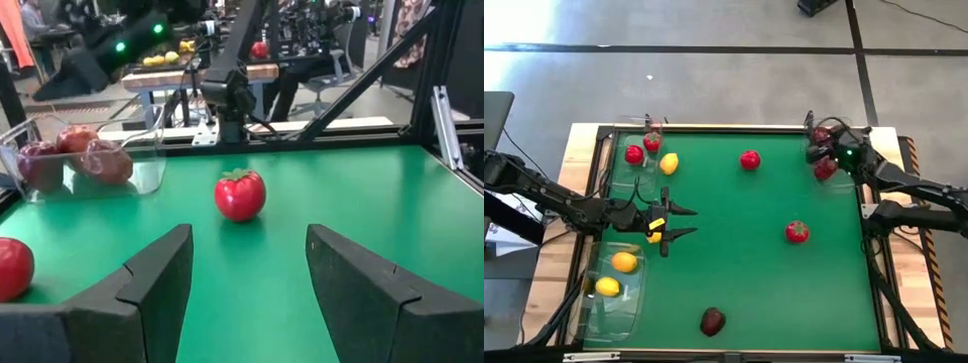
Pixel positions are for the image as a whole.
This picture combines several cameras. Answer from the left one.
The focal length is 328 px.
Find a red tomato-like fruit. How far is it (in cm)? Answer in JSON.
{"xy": [240, 194], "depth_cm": 41.4}
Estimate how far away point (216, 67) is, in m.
0.61
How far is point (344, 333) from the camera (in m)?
0.08
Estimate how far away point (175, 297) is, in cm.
8.0
